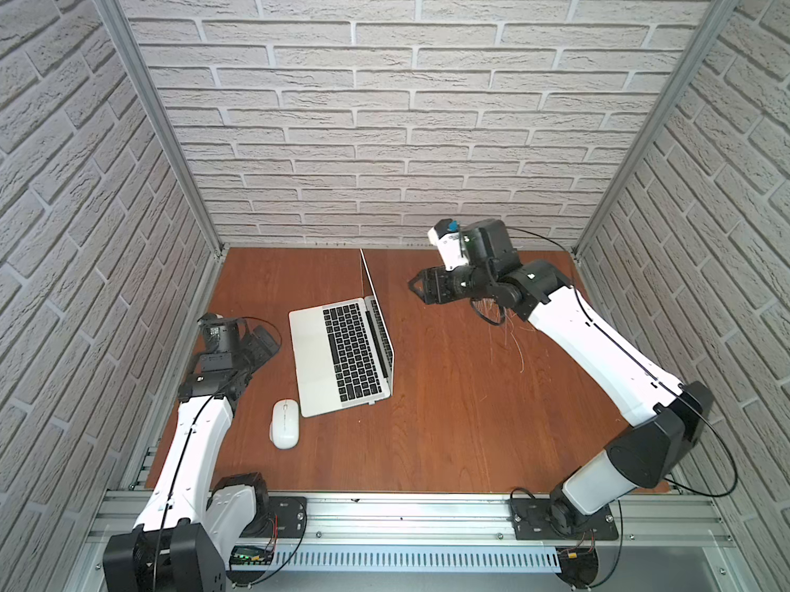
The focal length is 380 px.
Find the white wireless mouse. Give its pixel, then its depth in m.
(284, 427), 0.842 m
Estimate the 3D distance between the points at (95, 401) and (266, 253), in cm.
61.7
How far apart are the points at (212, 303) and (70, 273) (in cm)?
44.7
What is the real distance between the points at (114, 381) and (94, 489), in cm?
20.7
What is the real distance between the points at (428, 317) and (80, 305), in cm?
77.9
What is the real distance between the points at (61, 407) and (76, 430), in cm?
6.2
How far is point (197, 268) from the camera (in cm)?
116.5
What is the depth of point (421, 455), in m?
0.837
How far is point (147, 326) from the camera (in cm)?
90.6
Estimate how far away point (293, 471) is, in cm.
81.6
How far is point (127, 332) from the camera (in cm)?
83.1
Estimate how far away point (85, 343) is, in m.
0.712
